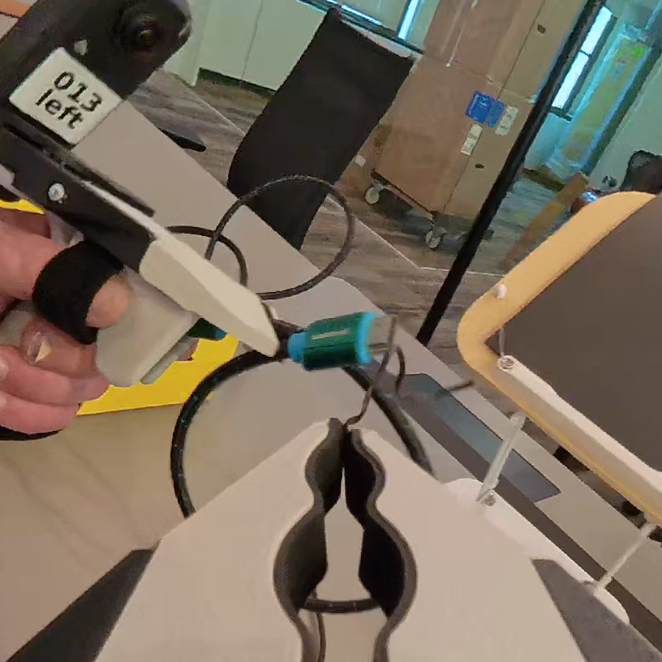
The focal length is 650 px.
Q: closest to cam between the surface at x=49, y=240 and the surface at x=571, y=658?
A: Depth-wise, of the surface at x=49, y=240 and the surface at x=571, y=658, the nearer is the surface at x=571, y=658.
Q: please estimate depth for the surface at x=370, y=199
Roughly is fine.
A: The surface at x=370, y=199 appears at a camera distance of 473 cm.
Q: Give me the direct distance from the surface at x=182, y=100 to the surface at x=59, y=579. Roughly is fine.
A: The surface at x=59, y=579 lies at a distance from the surface at x=182, y=100 of about 511 cm.
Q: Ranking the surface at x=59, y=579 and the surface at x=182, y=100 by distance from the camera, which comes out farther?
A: In terms of distance to the camera, between the surface at x=59, y=579 and the surface at x=182, y=100 the larger belongs to the surface at x=182, y=100.
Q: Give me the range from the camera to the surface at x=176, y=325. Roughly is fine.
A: The range from the camera to the surface at x=176, y=325 is 25 cm.
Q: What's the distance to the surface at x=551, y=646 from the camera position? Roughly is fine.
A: The distance between the lens and the surface at x=551, y=646 is 7 cm.
